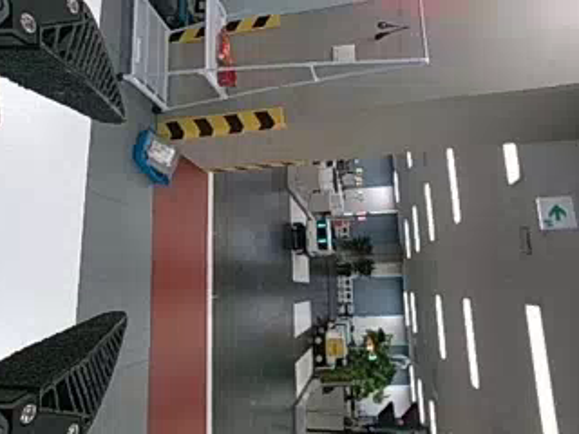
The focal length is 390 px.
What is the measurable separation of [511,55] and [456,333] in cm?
589.7

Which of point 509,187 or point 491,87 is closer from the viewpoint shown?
point 491,87

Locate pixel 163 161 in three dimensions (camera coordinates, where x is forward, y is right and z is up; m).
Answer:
(2.252, -0.730, 0.319)

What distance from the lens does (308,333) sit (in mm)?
8192

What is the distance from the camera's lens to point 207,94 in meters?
2.37

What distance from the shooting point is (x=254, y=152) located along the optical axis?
2.77 metres

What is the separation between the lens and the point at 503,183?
169.05 inches

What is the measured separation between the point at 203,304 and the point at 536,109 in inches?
99.90

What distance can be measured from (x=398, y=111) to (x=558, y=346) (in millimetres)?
2509

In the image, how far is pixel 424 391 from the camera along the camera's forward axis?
10.76 metres

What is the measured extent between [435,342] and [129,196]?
27.857 feet

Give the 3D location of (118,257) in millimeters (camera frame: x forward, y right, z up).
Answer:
(1961, -867, -206)

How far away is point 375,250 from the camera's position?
1303.6 cm

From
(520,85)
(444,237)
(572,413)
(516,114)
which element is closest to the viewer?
(520,85)

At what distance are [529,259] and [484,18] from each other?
248.4 cm

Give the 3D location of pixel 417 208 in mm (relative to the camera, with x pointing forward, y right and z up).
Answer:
(10755, 3449, 221)

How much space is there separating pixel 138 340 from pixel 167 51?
1754 mm

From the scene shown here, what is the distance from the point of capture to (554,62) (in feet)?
6.65

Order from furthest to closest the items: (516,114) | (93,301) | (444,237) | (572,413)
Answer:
1. (444,237)
2. (572,413)
3. (516,114)
4. (93,301)

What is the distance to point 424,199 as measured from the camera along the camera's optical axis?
31.400 feet

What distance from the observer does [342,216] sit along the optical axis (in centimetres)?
1278.1

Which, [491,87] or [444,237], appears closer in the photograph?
[491,87]

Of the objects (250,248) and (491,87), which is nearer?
(491,87)
